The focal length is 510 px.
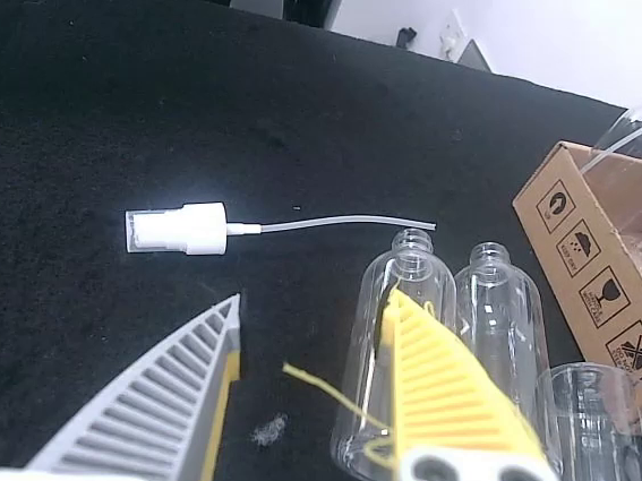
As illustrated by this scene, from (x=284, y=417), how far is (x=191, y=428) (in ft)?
0.371

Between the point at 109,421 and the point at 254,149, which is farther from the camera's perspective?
the point at 254,149

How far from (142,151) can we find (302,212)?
8.8cm

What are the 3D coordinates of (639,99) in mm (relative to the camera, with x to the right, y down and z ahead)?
(575, -256, 952)

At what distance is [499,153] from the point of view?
0.366 meters

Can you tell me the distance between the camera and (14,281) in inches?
7.76

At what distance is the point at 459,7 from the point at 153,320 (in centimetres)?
185.9

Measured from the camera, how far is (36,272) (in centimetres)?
20.2

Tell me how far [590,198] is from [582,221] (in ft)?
0.040

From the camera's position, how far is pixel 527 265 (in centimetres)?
29.6

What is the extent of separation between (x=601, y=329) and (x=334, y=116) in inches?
7.66

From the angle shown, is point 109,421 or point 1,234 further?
point 1,234

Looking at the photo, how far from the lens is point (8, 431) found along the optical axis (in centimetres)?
16.4

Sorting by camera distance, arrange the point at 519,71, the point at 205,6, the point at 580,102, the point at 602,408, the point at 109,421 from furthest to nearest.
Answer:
the point at 519,71 > the point at 580,102 > the point at 205,6 > the point at 602,408 > the point at 109,421

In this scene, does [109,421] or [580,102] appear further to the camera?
[580,102]

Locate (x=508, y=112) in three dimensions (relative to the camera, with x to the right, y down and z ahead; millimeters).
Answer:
(146, -100, 408)

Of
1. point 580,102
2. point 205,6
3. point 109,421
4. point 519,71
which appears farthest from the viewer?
point 519,71

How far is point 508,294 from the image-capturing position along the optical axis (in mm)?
212

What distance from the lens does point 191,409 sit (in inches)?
3.65

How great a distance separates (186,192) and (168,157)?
0.026 meters

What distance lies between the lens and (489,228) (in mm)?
308

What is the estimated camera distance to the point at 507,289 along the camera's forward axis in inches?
8.43

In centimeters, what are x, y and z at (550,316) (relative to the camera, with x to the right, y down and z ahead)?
(12.1, 4.0, 27.8)
